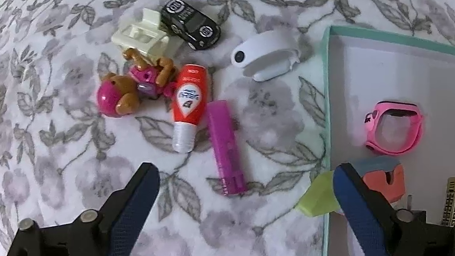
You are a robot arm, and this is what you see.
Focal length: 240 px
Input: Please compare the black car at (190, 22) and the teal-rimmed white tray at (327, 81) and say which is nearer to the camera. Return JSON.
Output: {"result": "teal-rimmed white tray"}
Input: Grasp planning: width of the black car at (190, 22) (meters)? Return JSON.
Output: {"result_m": 0.034}
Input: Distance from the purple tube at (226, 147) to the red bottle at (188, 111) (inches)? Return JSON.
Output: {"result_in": 1.7}
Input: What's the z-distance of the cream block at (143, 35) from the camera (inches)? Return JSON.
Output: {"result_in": 8.7}
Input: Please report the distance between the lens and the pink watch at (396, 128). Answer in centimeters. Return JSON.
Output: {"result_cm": 20.4}
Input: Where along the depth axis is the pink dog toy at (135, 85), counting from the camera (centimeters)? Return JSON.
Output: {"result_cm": 20.3}
